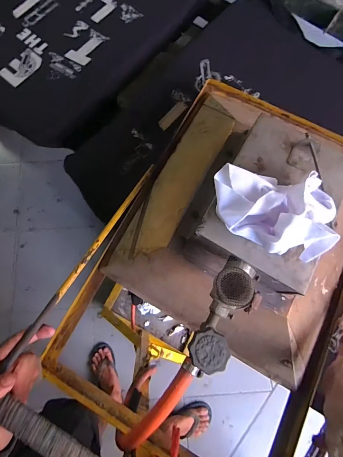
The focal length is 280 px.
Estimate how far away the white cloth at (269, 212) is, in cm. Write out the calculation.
Edge pixels: (215, 211), (336, 211)
Physical size ≈ 13.8 cm
Apparent size = 336 − 215 = 121 px
Distance = focal length × physical size / apparent size = 280 × 13.8 / 121 = 31.9 cm
